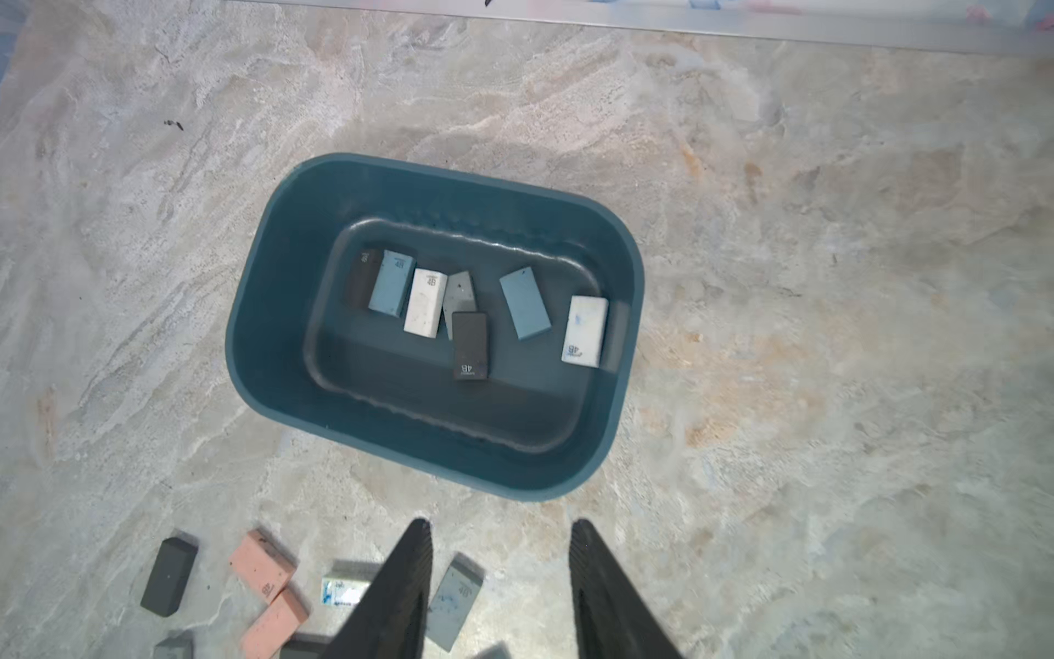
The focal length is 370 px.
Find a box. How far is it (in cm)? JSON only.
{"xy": [269, 342], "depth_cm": 25.8}
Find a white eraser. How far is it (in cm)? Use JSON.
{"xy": [584, 330], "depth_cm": 25.4}
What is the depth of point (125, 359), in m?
0.317
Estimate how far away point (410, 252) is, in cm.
29.2
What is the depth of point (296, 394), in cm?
25.6
